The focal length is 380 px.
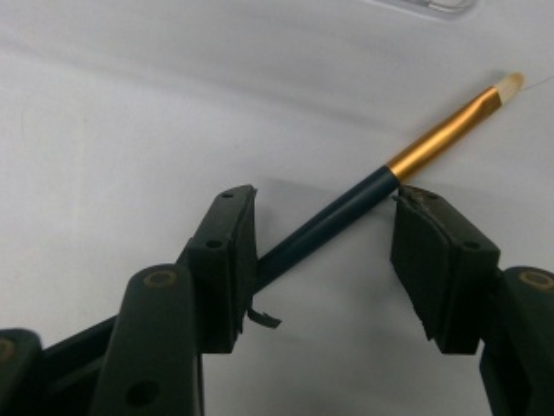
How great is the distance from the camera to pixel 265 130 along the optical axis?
112 mm

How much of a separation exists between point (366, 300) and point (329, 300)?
0.011 meters

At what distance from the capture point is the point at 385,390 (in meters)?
0.110

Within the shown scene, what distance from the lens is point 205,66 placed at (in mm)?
114

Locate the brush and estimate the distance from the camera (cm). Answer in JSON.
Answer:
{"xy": [362, 203], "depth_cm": 10.7}

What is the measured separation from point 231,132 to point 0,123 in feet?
0.241

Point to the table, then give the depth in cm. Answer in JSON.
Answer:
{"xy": [59, 130], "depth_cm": 12.0}

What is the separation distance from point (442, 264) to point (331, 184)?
0.046 meters

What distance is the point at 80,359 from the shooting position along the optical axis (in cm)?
6.5

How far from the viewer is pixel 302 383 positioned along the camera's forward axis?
11.3 centimetres

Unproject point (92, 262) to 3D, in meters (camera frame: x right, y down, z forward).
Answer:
(-0.057, 0.017, 0.119)

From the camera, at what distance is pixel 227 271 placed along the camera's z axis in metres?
0.071

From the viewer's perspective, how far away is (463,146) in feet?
0.347

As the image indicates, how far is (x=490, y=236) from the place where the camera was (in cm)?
10.5

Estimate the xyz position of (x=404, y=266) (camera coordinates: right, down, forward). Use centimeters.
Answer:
(3.0, 1.4, 8.8)

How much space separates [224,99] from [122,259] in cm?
5.8
